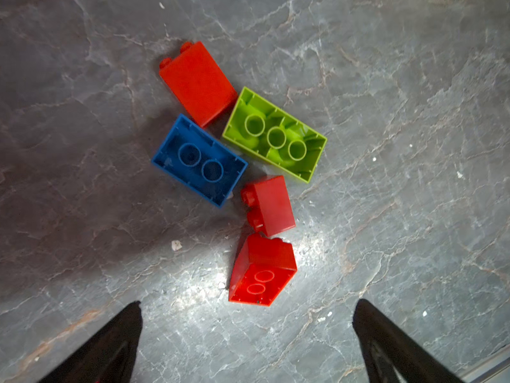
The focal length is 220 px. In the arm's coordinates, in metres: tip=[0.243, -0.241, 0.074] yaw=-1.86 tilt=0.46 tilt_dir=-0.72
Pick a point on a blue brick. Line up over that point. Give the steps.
Blue brick: at (192, 156)
Where the gripper would land: (227, 259)
Offset right in the picture ≈ -0.023 m
Offset up in the picture ≈ 0.068 m
Picture right, in the arm's axes = (cos(yaw), sin(yaw)) = (cos(-1.86), sin(-1.86)) = (-0.285, -0.958)
Picture up, in the arm's axes = (-sin(yaw), cos(yaw)) = (0.958, -0.285)
Move = offset right · picture right + offset up · picture up = -0.023 · (-0.285, -0.958) + 0.068 · (0.958, -0.285) = (0.072, 0.003) m
Target = tip + move = (0.243, -0.241) + (0.072, 0.003) = (0.315, -0.238) m
Length of the move = √(0.072² + 0.003²) = 0.072 m
Lined up before the move (within 0.02 m)? 0.072 ≥ 0.02, so no
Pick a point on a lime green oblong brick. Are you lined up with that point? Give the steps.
Lime green oblong brick: at (270, 134)
Where the gripper would land: (227, 259)
Offset right in the picture ≈ 0.028 m
Offset up in the picture ≈ 0.082 m
Picture right, in the arm's axes = (cos(yaw), sin(yaw)) = (cos(-1.86), sin(-1.86)) = (-0.285, -0.958)
Picture up, in the arm's axes = (-sin(yaw), cos(yaw)) = (0.958, -0.285)
Move = offset right · picture right + offset up · picture up = 0.028 · (-0.285, -0.958) + 0.082 · (0.958, -0.285) = (0.071, -0.050) m
Target = tip + move = (0.243, -0.241) + (0.071, -0.050) = (0.314, -0.291) m
Length of the move = √(0.071² + (-0.050)²) = 0.087 m
Lined up (within 0.02 m)? 0.087 ≥ 0.02, so no
